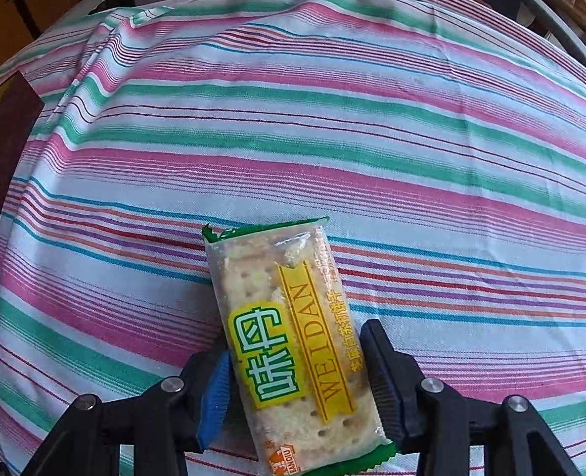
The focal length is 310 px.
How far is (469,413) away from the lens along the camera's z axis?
6.4 centimetres

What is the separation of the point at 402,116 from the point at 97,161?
0.684 feet

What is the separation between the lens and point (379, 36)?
0.728 ft

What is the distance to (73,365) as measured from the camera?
11.7 cm

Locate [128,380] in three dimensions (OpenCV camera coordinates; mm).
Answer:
(-78, 66, 116)

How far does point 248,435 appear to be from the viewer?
10.6 centimetres

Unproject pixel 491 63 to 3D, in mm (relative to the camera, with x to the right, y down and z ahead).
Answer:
(189, -170, 210)

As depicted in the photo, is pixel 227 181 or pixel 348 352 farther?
pixel 227 181

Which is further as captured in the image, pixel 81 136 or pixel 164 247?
pixel 81 136

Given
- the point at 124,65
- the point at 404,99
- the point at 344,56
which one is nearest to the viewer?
the point at 404,99

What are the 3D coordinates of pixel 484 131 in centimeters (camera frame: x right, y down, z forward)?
(13.4, -7.6, 17.3)

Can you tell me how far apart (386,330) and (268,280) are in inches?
2.29

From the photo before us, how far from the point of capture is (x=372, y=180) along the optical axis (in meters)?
0.16

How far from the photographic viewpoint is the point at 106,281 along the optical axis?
138 mm

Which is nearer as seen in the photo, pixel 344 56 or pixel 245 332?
pixel 245 332

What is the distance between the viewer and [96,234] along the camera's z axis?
0.491 ft

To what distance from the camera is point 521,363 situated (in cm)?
11.0

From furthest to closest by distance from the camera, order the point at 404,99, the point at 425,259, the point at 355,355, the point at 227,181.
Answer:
1. the point at 404,99
2. the point at 227,181
3. the point at 425,259
4. the point at 355,355

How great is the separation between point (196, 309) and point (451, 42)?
31.3 cm

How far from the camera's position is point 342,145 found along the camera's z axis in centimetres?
16.8

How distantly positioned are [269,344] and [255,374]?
0.46 inches

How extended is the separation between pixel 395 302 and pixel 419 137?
105mm

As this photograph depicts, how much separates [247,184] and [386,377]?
0.385ft
